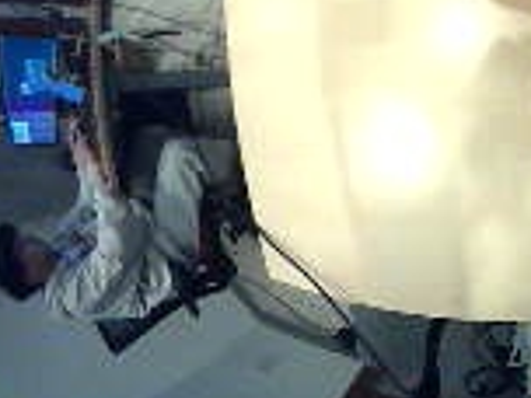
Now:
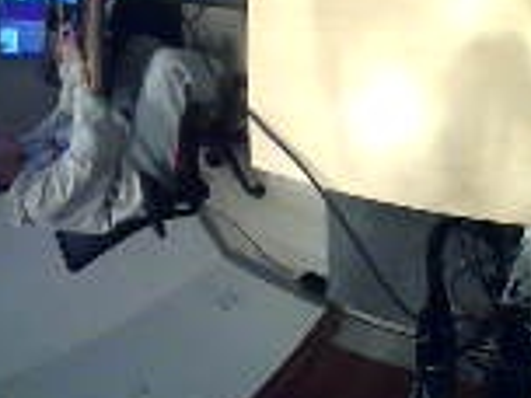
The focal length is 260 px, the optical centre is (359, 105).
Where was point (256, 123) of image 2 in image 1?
[266, 242]
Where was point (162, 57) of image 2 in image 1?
[172, 150]
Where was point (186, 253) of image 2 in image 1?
[221, 321]
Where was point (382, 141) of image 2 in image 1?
[376, 263]
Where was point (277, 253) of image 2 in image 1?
[310, 311]
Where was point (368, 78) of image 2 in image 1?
[355, 213]
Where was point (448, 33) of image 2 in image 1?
[419, 174]
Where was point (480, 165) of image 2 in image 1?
[464, 279]
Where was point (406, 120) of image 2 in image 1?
[394, 247]
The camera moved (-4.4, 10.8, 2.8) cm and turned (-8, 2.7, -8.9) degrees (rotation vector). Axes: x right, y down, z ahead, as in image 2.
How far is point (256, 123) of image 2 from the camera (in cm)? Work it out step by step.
In image 1: (266, 242)
Lens distortion: too large to triangulate
Depth by eye: about 34.8 cm
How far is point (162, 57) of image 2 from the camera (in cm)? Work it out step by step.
In image 1: (172, 150)
Lens distortion: too large to triangulate
Depth by eye: about 75.0 cm
